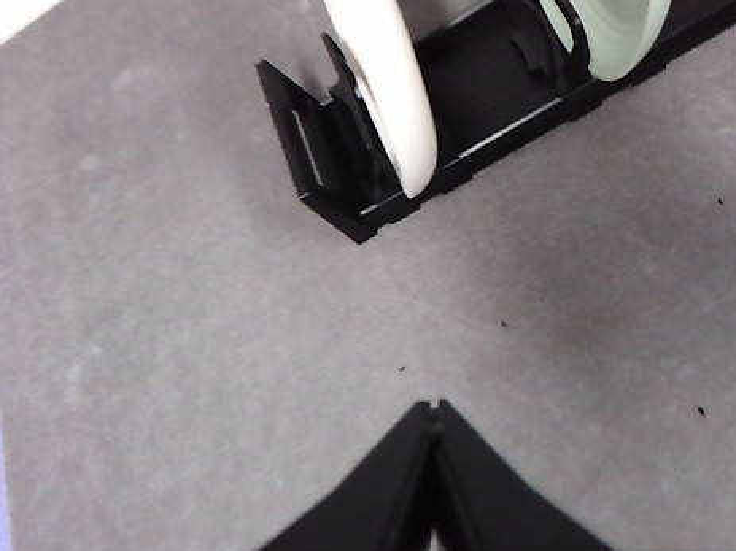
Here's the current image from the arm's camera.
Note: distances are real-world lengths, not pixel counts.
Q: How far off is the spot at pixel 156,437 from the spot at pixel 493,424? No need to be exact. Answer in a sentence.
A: They're about 0.26 m apart.
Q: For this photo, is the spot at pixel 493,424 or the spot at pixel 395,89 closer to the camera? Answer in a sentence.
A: Pretty sure it's the spot at pixel 395,89.
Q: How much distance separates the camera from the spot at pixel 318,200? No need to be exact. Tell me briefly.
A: 0.46 m.
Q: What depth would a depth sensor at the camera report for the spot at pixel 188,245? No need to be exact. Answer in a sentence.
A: That's 0.59 m.
